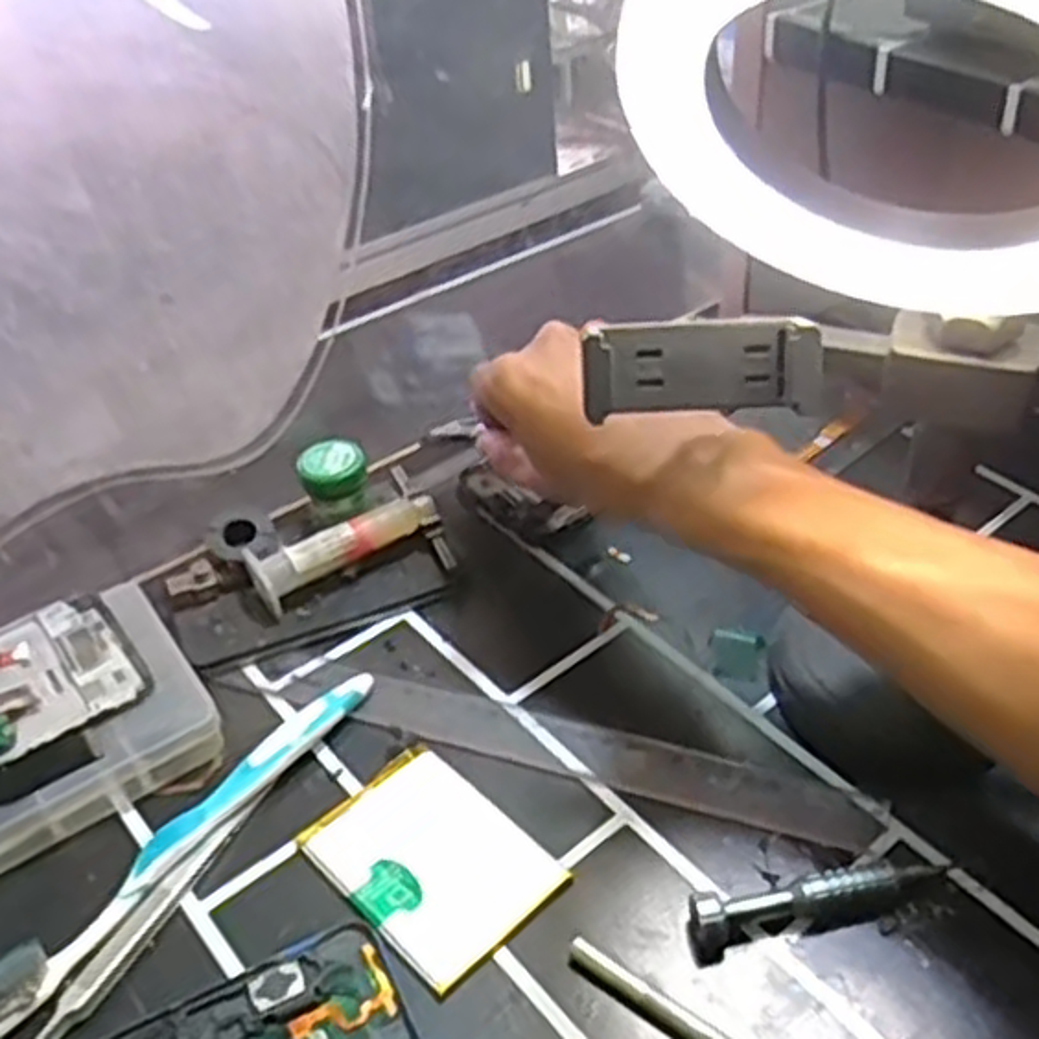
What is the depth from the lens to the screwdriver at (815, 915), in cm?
39.4
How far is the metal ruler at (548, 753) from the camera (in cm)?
45.4
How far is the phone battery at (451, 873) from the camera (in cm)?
41.5
